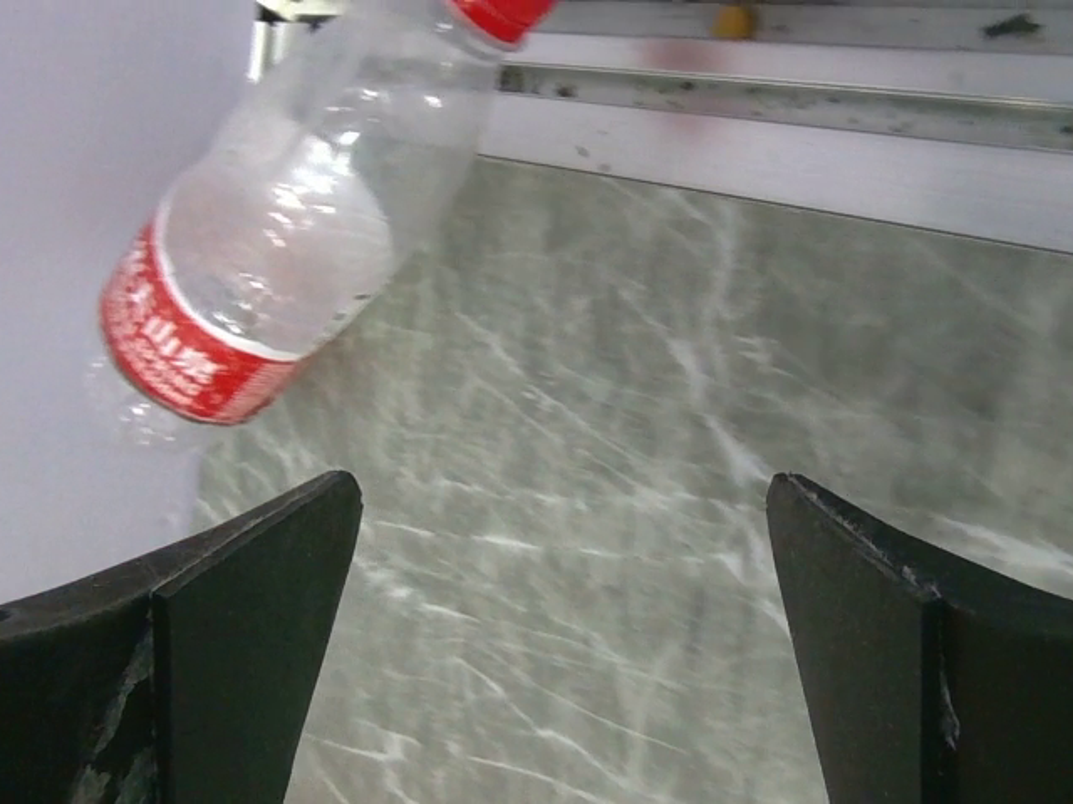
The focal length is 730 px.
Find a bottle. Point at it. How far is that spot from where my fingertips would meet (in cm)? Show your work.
Where the fingertips would meet: pixel (563, 490), depth ≈ 14.9 cm
Bottle: pixel (289, 225), depth ≈ 20.6 cm
Forward = object depth - fingertip depth = 20.6 - 14.9 = 5.7 cm
Right of the fingertips ≈ -8.0 cm
Down from the fingertips ≈ -6.8 cm
Distance = sqrt(forward^2 + right^2 + down^2) = sqrt(5.7^2 + (-8.0)^2 + (-6.8)^2) = 11.9 cm
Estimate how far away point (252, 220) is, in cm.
20.5
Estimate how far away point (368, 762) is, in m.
0.268
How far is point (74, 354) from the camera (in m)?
0.272
